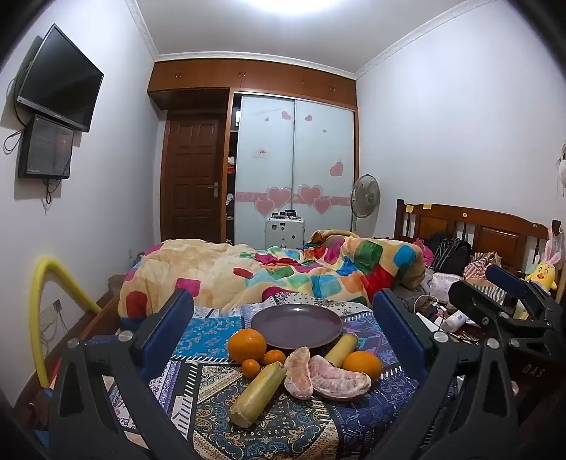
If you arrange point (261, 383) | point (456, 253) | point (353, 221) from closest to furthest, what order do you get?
point (261, 383), point (456, 253), point (353, 221)

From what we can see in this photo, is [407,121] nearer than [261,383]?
No

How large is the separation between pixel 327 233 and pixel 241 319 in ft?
3.189

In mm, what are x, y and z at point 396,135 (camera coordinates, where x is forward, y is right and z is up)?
(1741, 1078, 887)

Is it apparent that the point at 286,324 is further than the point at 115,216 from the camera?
No

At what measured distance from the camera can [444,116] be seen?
3.748ft

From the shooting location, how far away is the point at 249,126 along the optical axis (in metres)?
2.159

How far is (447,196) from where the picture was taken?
1233 mm

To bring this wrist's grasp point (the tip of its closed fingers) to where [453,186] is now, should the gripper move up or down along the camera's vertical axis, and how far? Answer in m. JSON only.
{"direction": "up", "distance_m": 0.331}

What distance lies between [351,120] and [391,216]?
1.335 meters

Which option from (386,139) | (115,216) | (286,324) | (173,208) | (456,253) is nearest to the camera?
(286,324)

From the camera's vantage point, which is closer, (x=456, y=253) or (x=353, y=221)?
(x=456, y=253)

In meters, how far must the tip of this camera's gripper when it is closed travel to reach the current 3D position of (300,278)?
0.708

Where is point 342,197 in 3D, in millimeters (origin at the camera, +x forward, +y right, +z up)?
(2467, 691, 358)

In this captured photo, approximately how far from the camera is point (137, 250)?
202.4cm

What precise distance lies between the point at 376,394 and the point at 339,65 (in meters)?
3.024

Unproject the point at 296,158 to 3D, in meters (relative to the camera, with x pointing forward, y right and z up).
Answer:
(2.306, 0.140, 0.768)

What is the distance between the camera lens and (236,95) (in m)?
2.061

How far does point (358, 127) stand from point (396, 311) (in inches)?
109.00

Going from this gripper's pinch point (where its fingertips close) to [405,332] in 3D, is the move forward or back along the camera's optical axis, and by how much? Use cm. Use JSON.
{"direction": "back", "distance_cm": 5.6}

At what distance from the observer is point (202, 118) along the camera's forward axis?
8.320 ft

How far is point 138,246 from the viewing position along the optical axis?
81.55 inches

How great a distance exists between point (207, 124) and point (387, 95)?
2249 mm

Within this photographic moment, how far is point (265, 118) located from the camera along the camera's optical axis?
2.176m

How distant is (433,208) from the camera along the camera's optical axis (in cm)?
135.5

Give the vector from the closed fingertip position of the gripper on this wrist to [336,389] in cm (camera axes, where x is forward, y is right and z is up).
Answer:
(9.7, 7.1, -18.2)

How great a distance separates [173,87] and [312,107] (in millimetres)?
1630
